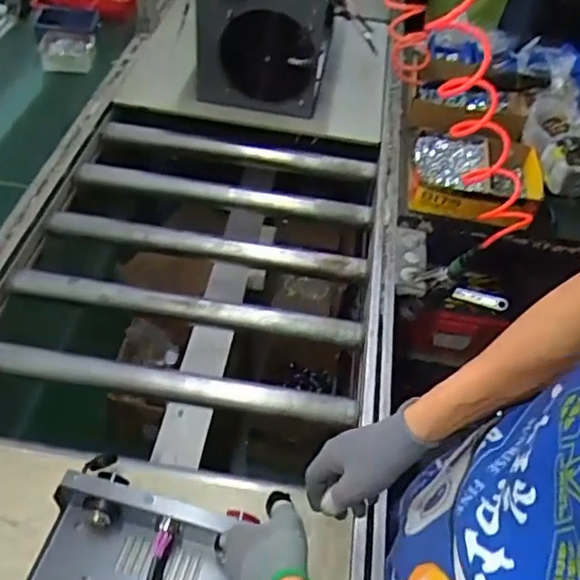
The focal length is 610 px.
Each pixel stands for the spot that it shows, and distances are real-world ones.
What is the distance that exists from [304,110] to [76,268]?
0.60 metres

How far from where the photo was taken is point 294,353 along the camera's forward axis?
1.59 m

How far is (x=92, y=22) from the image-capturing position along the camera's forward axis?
4.590 ft

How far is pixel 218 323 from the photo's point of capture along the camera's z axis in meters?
1.00

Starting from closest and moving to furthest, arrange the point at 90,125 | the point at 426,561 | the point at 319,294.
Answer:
the point at 426,561
the point at 90,125
the point at 319,294

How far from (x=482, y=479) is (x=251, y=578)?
9.72 inches

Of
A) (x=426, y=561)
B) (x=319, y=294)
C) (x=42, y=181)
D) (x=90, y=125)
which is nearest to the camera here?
(x=426, y=561)

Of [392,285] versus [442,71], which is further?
[442,71]

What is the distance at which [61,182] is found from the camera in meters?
1.17

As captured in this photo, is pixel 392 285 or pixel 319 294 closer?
pixel 392 285

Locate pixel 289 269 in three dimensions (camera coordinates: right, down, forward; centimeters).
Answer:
(-0.1, -3.8, 110.1)

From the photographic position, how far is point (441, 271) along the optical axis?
1024 millimetres

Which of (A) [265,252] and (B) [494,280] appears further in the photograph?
(B) [494,280]

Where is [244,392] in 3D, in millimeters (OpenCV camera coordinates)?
(-67, 151, 893)

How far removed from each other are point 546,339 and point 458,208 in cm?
66.6

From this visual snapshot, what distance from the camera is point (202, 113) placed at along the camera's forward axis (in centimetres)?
133.8

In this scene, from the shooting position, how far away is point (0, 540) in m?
0.71

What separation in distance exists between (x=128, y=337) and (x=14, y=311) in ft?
0.90

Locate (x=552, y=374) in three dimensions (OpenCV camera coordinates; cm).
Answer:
(22.2, 7.1, 51.4)

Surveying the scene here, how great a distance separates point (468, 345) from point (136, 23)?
1.09m

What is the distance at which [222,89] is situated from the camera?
1.30 metres

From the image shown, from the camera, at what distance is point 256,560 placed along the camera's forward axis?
56.3 cm

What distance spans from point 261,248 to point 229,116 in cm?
41.1
